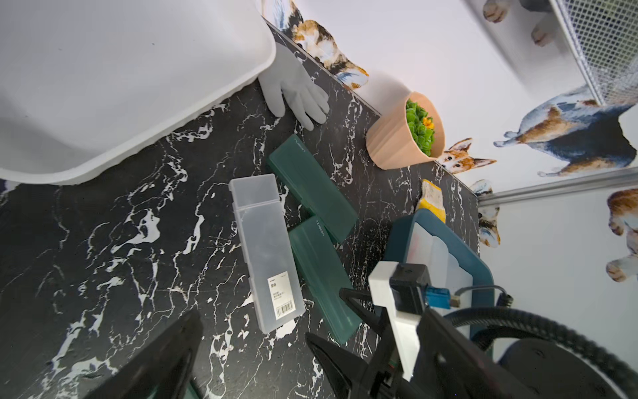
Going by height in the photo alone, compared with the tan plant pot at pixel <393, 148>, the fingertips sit lower.
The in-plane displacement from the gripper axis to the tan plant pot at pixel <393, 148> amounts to 17 cm to the right and 4 cm down.
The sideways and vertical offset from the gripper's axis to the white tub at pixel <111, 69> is 26 cm to the left and 9 cm up.
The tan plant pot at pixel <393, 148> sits 42 cm from the gripper's fingertips.
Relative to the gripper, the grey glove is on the left.
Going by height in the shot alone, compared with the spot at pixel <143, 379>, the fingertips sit higher.
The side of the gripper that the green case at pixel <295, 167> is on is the left.
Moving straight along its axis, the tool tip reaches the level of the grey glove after 39 cm.
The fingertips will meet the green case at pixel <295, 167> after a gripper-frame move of 3 cm to the left, 4 cm down and 30 cm forward.
